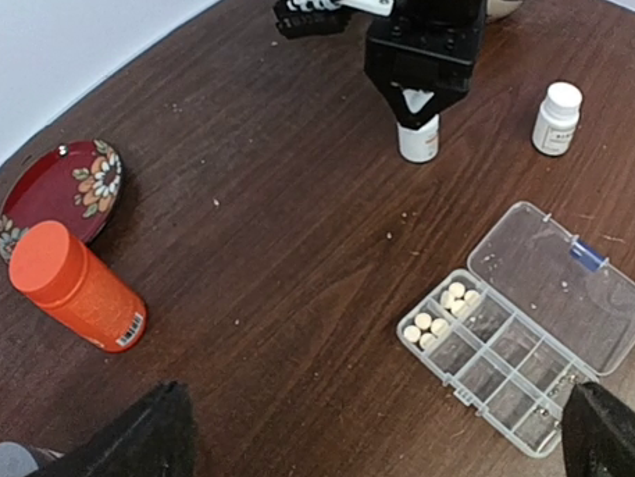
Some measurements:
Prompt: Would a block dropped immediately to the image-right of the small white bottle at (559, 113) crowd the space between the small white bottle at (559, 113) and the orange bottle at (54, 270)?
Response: No

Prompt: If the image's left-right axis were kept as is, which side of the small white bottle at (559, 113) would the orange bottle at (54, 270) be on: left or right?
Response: Left

